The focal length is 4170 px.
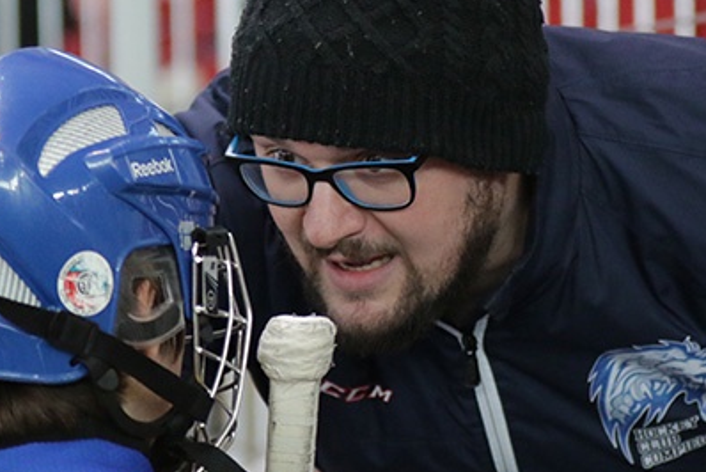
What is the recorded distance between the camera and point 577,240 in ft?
15.5

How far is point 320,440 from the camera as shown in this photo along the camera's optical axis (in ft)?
17.0

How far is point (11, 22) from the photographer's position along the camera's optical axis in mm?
9443

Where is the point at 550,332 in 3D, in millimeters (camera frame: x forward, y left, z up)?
(4752, -225, -110)

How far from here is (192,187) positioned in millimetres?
4027

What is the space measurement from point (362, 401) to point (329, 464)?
31cm

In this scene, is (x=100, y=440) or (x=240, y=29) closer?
(x=100, y=440)

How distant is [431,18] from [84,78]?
54 centimetres

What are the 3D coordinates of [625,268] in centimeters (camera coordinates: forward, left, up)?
(477, -31, -4)

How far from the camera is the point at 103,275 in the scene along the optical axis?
3814 mm

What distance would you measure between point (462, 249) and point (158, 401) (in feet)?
2.36

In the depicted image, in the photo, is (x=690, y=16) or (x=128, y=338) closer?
(x=128, y=338)

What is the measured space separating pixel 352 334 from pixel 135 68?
3835mm

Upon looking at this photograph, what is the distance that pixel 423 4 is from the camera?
14.5ft

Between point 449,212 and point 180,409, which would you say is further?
point 449,212

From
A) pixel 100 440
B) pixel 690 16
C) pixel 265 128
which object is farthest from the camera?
pixel 690 16

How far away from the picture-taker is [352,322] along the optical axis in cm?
454

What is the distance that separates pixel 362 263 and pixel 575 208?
1.08 feet

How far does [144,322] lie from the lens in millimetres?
3878

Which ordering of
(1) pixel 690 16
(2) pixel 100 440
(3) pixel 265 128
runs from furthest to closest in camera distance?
(1) pixel 690 16
(3) pixel 265 128
(2) pixel 100 440

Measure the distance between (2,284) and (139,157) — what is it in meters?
0.24

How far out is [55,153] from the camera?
386 cm

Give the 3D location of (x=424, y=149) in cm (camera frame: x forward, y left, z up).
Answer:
(442, -8, 9)
